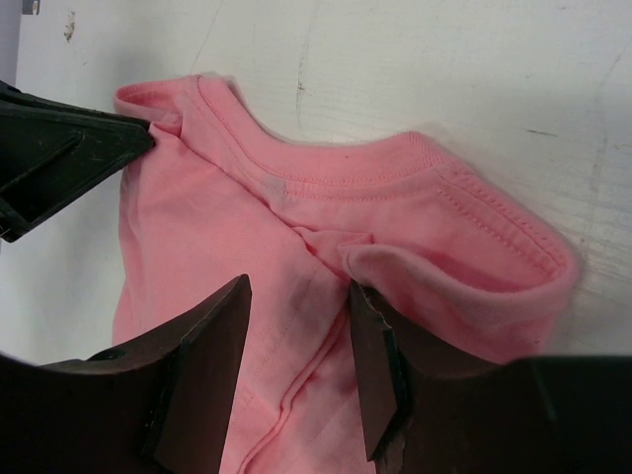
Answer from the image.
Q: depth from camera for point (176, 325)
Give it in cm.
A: Looks like 9.6 centimetres.
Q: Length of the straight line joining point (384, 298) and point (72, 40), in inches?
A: Best guess: 17.9 inches.
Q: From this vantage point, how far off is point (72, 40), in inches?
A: Roughly 15.8 inches.
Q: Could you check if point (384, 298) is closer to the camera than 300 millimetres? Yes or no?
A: Yes.
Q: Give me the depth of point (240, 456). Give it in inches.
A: Maybe 7.0 inches.
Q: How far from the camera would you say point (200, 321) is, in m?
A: 0.099 metres.
